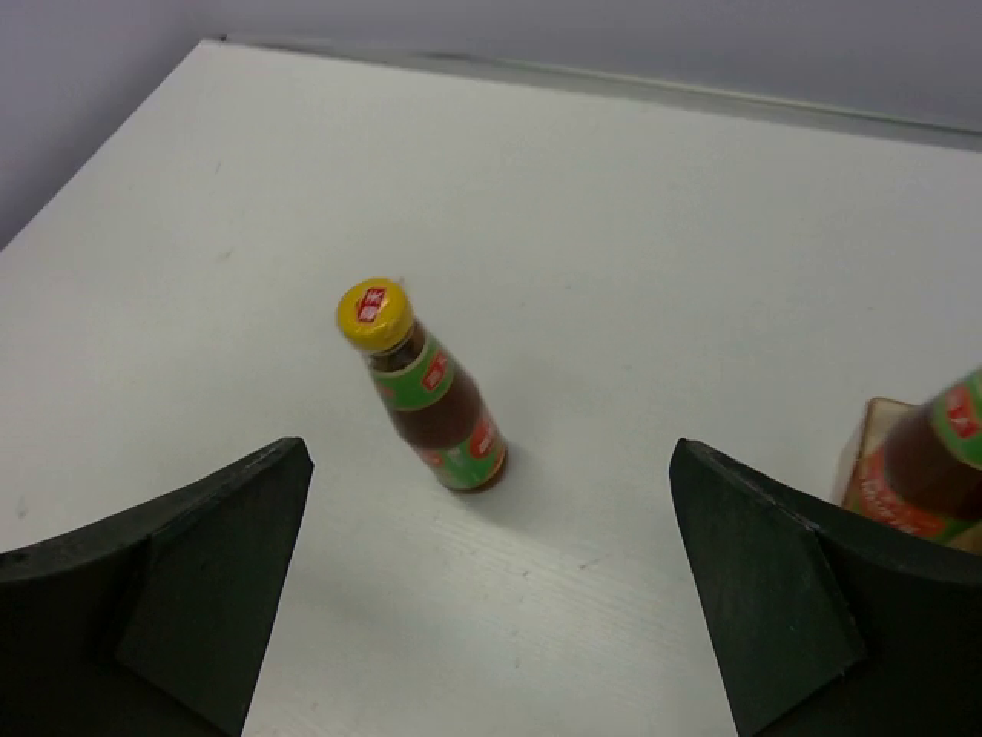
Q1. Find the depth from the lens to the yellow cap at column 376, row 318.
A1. 258 millimetres.

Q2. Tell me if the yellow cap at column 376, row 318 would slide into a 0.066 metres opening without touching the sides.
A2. Yes.

